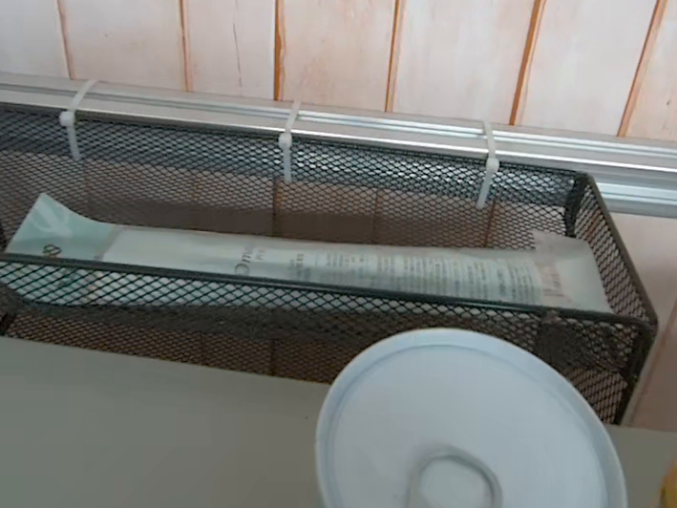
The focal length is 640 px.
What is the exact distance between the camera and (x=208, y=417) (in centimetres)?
24.2

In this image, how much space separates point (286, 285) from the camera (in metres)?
0.250

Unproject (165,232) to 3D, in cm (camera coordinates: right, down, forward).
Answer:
(-7.9, -1.1, 30.3)

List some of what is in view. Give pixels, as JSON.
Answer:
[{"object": "black mesh basket", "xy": [266, 225]}]

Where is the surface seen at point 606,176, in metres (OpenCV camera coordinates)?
(0.147, -0.040, 0.342)

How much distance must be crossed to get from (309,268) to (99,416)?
0.310ft

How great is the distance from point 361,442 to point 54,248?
188 millimetres

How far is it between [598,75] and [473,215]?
10.3 cm

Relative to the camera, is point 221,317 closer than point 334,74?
Yes

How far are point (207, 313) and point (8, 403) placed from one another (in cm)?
7.4

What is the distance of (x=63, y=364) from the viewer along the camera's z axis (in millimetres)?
255

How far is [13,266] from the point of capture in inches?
10.17

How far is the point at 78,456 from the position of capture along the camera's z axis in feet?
0.749

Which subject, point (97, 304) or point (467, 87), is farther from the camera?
point (467, 87)

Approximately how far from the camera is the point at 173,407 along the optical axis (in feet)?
0.802

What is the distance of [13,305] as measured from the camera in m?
0.269

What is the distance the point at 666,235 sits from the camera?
40.9 centimetres

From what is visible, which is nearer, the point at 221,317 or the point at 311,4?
the point at 221,317
